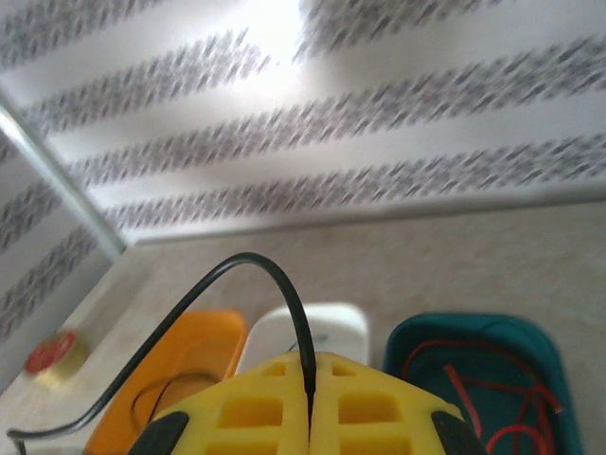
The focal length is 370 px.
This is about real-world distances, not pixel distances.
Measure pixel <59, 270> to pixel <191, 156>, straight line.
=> approx. 43.2cm
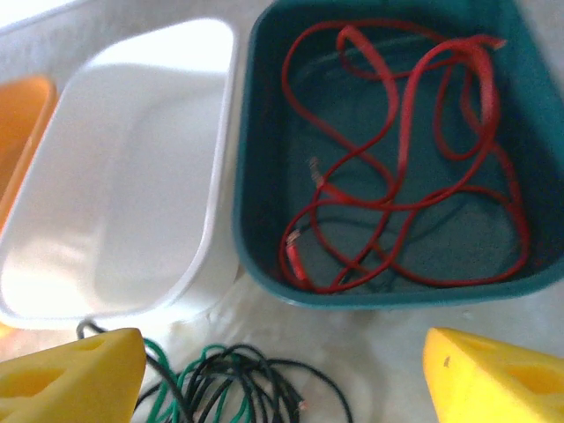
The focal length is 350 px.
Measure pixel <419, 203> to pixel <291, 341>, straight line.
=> approx. 11.4cm
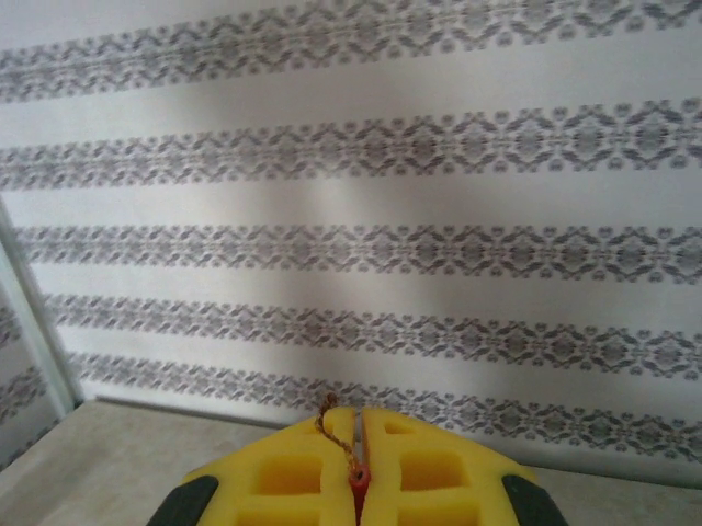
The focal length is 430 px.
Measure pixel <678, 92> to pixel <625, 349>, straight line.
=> approx. 30.5cm
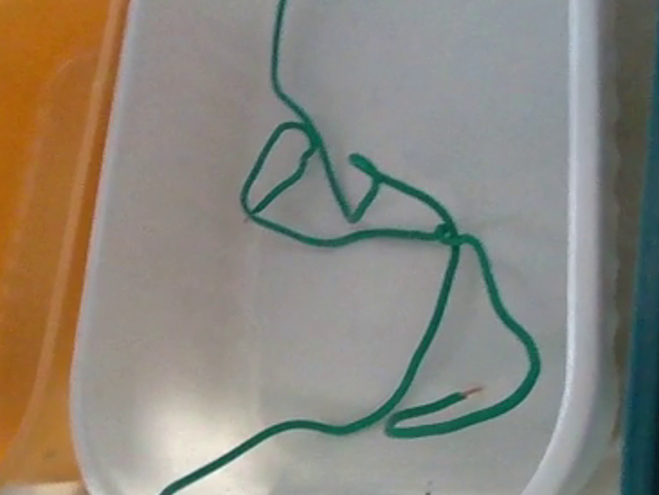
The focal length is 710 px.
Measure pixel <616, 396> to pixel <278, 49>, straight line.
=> approx. 20.4cm
